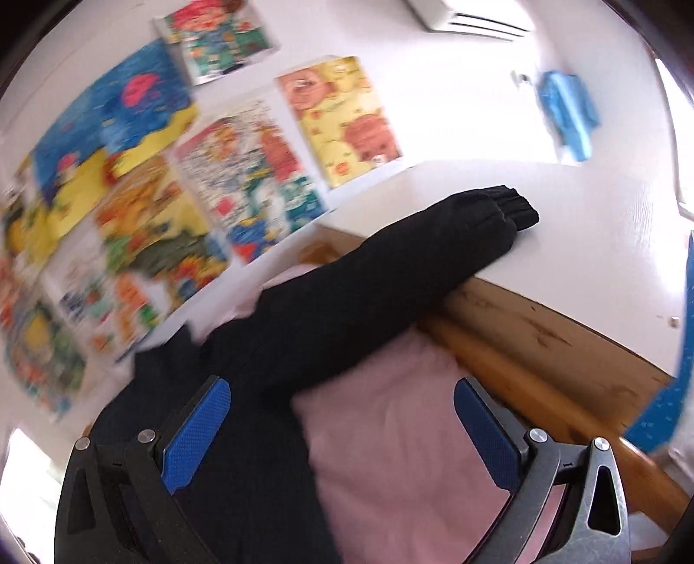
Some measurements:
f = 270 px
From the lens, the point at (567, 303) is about six inches away.
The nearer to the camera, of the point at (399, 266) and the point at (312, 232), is the point at (399, 266).
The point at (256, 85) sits eighteen inches from the camera.
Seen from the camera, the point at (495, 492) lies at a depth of six inches.
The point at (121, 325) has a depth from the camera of twenty-one inches.
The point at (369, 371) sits twelve inches from the camera.
